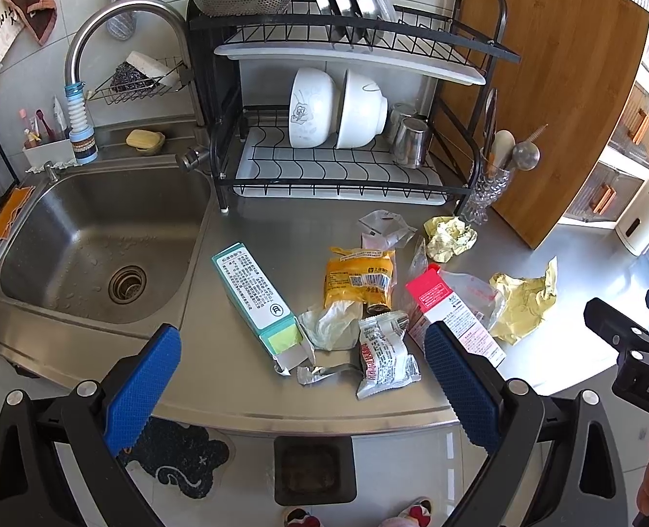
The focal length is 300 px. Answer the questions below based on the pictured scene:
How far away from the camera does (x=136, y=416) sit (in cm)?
7.2

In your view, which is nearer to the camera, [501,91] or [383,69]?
[501,91]

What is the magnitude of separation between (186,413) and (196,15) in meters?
0.483

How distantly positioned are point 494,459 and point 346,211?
0.464 m

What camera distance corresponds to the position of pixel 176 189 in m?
0.614

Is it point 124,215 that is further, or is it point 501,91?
point 124,215

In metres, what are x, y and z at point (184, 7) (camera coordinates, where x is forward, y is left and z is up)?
(0.358, 0.257, 0.481)

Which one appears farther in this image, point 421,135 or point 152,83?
point 421,135

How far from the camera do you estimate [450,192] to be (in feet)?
1.437

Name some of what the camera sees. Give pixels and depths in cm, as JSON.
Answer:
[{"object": "sink", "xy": [96, 249], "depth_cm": 66.5}, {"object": "orange snack bag", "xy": [359, 281], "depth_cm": 35.9}, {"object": "teal carton", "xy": [253, 302], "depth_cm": 29.5}, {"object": "steel counter", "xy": [227, 390], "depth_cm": 31.7}, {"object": "silver wrapper", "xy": [384, 356], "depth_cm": 30.4}, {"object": "dark bin", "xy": [315, 470], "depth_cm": 75.5}]

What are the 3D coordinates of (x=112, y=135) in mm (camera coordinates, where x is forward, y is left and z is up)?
(569, 540, 320)

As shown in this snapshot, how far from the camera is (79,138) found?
0.307m

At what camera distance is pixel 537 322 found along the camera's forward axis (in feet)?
1.105

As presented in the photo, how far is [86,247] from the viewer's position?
661mm

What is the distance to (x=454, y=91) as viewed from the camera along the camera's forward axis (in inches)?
19.05

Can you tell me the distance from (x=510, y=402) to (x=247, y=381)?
0.311 meters

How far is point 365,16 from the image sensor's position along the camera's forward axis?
26.3cm

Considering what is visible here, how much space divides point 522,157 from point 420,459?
108.1 centimetres
